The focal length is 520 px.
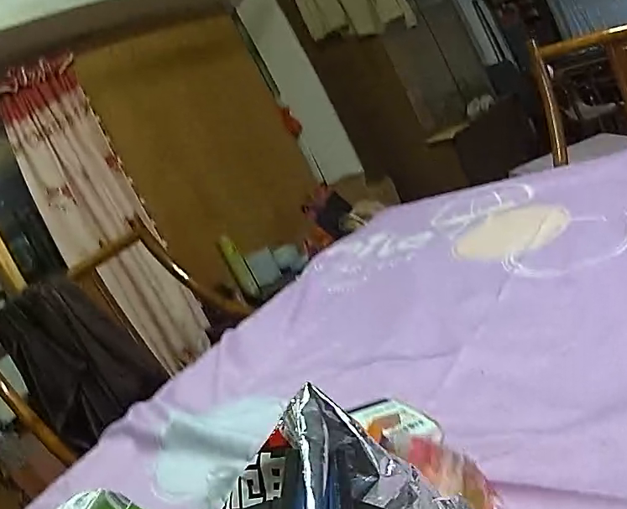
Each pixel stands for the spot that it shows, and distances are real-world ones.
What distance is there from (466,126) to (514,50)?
310.1 centimetres

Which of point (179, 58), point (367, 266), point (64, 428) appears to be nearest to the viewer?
point (367, 266)

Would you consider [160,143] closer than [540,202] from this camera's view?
No

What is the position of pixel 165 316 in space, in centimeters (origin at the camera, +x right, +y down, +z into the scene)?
(-60.5, 24.4, 204.3)

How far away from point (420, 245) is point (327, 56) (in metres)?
2.064

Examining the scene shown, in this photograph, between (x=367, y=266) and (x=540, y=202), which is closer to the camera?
(x=540, y=202)

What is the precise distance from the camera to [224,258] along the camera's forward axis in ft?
7.554

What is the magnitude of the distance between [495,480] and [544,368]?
0.334ft

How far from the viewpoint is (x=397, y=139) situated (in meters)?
2.484

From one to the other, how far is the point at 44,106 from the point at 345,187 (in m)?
1.454

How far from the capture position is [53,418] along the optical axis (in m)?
0.974

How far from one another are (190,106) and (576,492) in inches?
94.34

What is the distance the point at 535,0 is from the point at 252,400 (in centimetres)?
535.8

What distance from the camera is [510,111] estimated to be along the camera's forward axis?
2.928 metres

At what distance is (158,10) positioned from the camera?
7.285 ft

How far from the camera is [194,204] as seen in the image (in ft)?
7.426

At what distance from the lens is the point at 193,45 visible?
242.2cm

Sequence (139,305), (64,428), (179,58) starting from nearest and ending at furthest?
(64,428)
(139,305)
(179,58)

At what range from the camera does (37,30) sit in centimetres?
167.1

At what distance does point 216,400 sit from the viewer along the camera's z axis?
521 mm

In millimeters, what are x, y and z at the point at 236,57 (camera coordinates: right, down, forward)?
(-407, -1069, 2614)

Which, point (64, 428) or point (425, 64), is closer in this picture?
point (64, 428)

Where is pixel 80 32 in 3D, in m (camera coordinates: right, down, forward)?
(-0.997, -1.003, 1.940)
